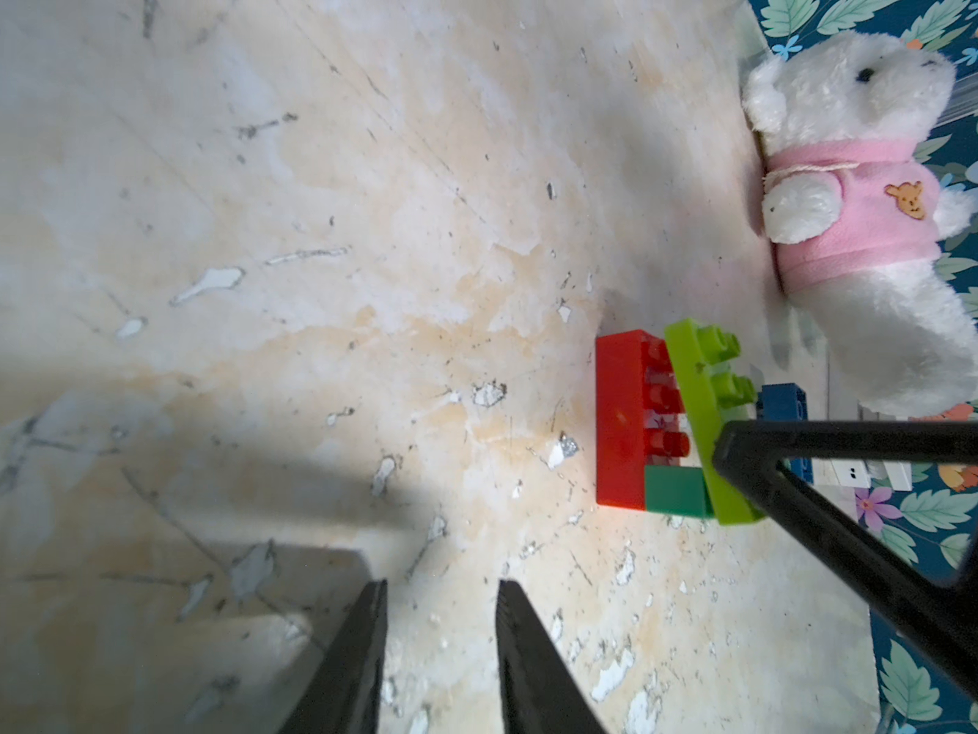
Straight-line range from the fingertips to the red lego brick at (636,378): 4.2 in.
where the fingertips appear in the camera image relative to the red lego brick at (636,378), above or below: Below.
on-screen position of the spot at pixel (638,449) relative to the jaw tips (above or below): Above.
